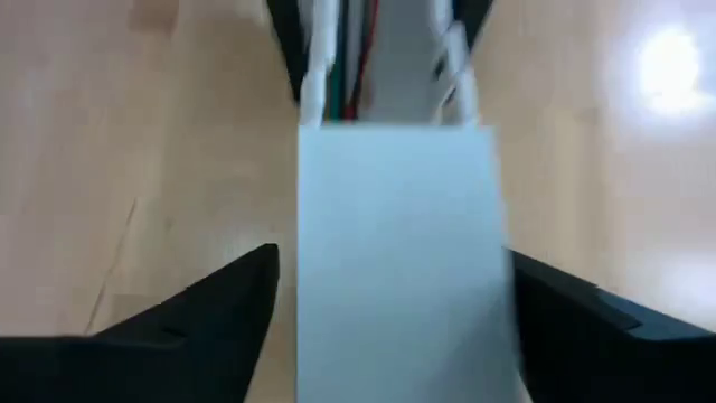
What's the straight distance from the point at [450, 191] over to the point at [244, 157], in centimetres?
about 8.7 centimeters
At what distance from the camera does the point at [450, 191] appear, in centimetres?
about 8.8 centimeters
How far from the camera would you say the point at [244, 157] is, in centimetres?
about 14.1 centimeters
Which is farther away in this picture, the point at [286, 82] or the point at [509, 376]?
the point at [286, 82]
